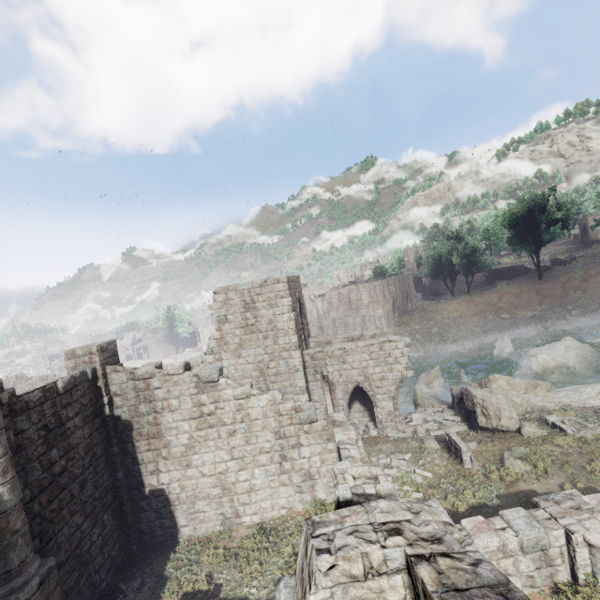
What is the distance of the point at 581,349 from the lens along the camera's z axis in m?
26.3

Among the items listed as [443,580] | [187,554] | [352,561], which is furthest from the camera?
[187,554]

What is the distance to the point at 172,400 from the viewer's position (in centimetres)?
1190

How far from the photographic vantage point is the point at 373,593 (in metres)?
2.79

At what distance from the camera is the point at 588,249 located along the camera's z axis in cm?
5969

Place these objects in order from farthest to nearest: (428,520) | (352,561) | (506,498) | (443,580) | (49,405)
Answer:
(506,498) → (49,405) → (428,520) → (352,561) → (443,580)

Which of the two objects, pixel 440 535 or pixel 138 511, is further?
pixel 138 511

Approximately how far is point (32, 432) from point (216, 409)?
5.51m

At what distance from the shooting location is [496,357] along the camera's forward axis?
102 ft

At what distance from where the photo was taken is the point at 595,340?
29.5 meters

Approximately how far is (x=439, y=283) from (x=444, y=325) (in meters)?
29.5

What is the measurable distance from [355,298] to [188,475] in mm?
35408

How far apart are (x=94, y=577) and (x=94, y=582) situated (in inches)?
6.2

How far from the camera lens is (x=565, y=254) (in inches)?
2473

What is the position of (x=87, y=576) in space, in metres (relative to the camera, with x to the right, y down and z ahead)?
(-6.86, 8.92, 9.69)

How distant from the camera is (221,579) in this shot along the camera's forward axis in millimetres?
9953

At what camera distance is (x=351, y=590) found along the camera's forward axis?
2.78 m

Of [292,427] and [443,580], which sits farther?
[292,427]

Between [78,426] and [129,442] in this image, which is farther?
[129,442]

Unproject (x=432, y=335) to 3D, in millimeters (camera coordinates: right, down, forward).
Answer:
(17729, 4698, 40094)

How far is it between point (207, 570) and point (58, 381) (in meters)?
8.28

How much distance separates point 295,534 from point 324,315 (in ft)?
123

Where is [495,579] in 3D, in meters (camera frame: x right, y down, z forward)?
(1.48, 2.12, 2.28)
